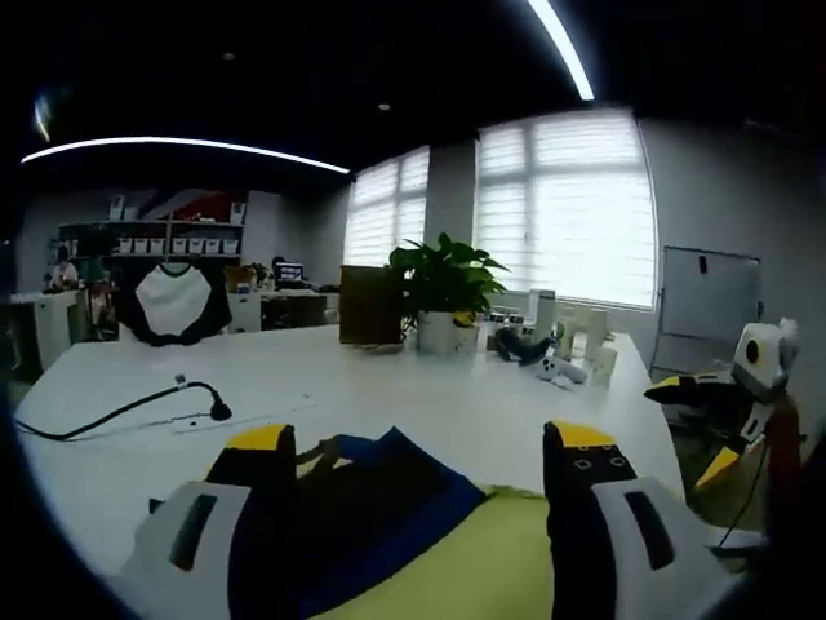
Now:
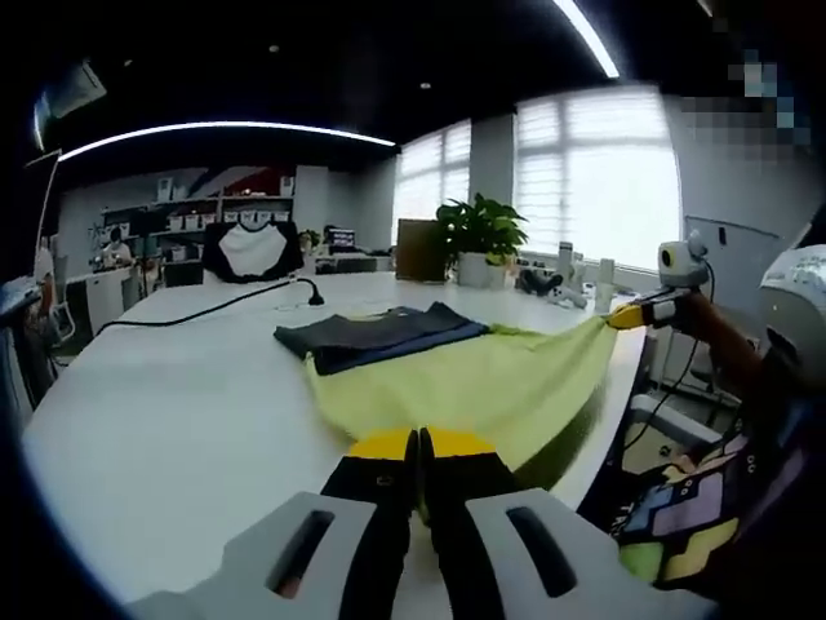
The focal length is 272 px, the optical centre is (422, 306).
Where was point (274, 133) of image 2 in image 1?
[228, 155]
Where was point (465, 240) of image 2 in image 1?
[426, 295]
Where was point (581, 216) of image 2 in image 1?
[550, 249]
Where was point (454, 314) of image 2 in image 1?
[425, 460]
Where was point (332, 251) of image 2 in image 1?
[278, 286]
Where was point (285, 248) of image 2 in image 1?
[210, 299]
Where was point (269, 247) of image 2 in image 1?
[191, 297]
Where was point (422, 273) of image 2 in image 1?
[372, 332]
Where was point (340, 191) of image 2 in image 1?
[290, 221]
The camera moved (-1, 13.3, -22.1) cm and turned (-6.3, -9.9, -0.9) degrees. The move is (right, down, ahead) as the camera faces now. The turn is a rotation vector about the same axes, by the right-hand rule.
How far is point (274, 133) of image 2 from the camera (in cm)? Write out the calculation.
Match in image 1: (228, 155)
Lens distortion: too large to triangulate
Depth: about 357.9 cm
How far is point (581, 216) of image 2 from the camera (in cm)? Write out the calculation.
Match in image 1: (550, 249)
Lens distortion: too large to triangulate
Depth: about 209.7 cm
